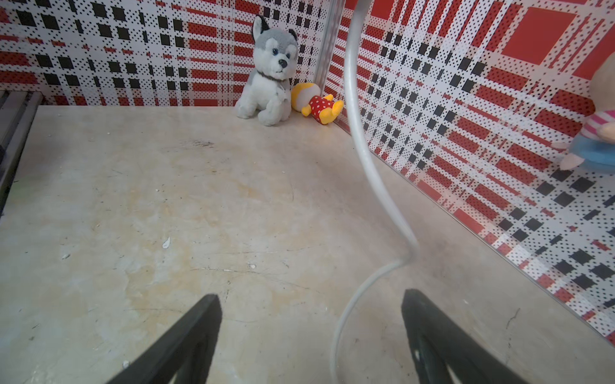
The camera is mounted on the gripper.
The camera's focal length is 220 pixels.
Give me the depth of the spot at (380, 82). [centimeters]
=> Approximately 65.9 cm.
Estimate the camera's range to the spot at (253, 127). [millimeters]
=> 597 mm, roughly.
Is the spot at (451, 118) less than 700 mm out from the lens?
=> yep
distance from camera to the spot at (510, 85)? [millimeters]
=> It's 432 mm away.
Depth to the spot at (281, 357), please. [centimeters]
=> Roughly 23.0 cm.
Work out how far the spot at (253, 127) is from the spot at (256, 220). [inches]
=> The distance is about 12.7 in.
